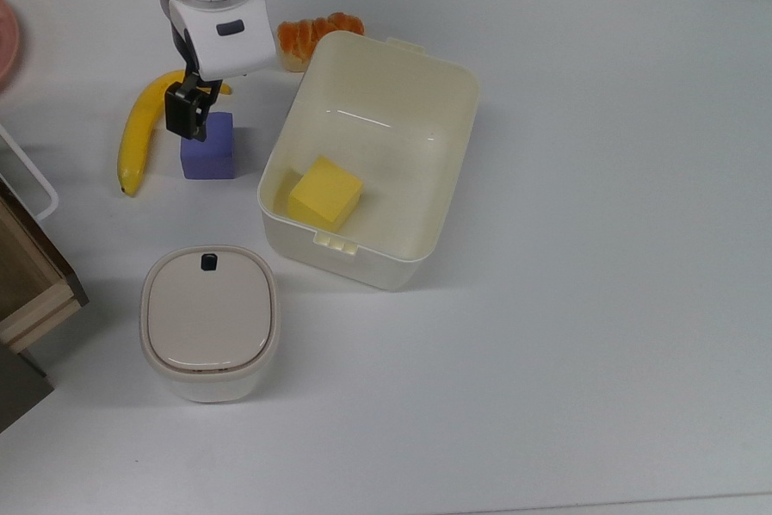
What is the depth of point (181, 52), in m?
0.680
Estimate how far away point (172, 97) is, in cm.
68.8
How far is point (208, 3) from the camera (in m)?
0.592
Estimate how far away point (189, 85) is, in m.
0.691
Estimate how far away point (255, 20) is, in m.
0.601
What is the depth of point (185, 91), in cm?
68.7
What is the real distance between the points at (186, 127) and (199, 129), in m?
0.045
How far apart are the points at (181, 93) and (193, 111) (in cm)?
2.3
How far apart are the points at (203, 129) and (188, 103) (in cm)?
7.9
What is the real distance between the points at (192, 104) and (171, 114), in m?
0.028
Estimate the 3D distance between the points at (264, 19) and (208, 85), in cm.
13.0
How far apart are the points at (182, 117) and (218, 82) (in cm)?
4.8
